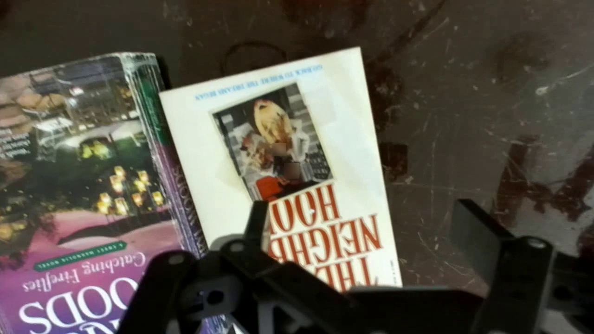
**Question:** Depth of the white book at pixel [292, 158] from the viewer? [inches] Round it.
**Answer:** The depth is 8in.

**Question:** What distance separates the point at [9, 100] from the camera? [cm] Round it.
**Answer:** The camera is 17cm from the point at [9, 100].

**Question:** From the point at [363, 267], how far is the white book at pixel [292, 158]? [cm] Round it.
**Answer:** Looks like 9cm.

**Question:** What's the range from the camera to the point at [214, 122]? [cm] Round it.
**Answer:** I'd say 19cm.

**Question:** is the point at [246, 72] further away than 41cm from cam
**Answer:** no

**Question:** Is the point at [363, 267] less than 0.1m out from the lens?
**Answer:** no

